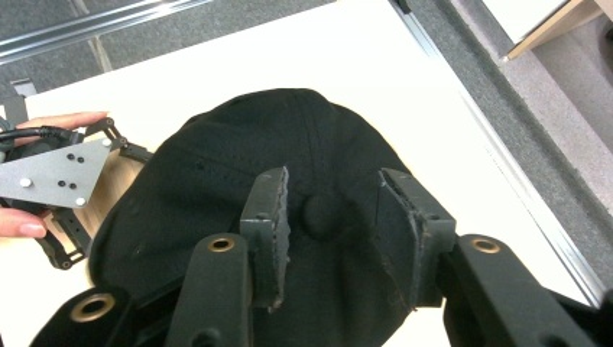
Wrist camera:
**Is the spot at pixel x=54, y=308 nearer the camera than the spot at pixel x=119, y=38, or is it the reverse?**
the spot at pixel x=54, y=308

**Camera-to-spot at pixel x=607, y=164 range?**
roughly 121.2 cm

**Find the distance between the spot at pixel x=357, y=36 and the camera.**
roughly 46.6 cm

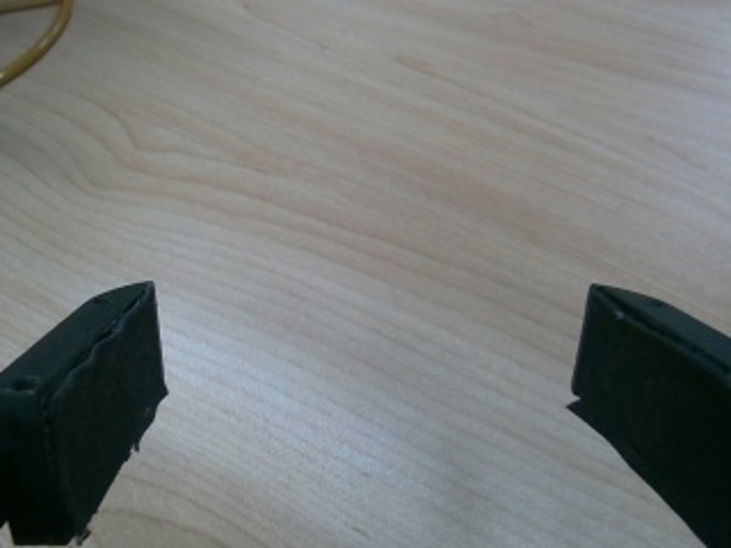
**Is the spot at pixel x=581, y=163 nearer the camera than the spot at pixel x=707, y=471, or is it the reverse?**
the spot at pixel x=707, y=471

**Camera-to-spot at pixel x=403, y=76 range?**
roughly 23.5 cm

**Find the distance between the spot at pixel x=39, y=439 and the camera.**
roughly 5.7 cm

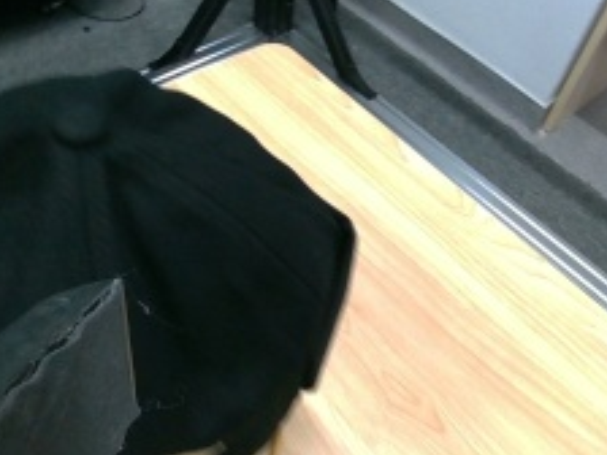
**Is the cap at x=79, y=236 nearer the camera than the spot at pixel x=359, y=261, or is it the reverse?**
the cap at x=79, y=236

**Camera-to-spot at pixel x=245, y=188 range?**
roughly 21.1 cm

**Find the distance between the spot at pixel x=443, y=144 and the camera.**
roughly 144.4 cm

